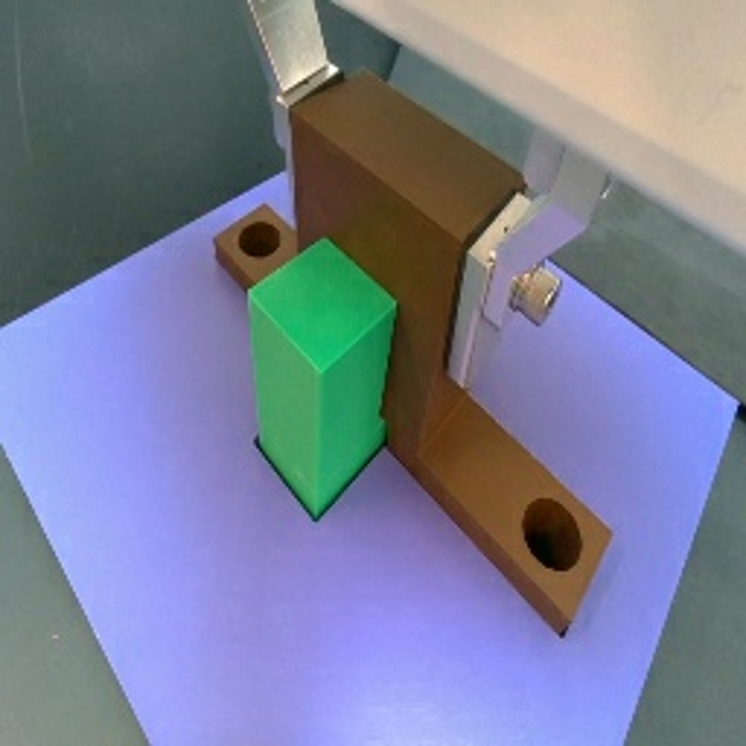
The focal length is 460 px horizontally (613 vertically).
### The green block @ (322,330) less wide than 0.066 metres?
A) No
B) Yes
B

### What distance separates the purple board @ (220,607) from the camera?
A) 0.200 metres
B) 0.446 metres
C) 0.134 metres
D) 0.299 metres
C

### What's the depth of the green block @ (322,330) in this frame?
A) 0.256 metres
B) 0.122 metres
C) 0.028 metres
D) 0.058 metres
B

